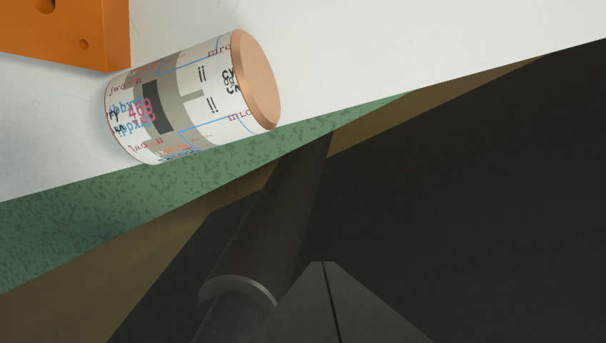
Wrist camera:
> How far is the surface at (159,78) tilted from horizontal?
40°.
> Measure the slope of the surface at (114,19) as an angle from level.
90°.
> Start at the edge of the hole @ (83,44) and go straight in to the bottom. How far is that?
0.5 cm.
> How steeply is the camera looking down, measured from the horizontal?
65°.
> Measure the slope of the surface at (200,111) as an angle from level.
8°.
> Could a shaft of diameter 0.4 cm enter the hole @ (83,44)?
Yep.
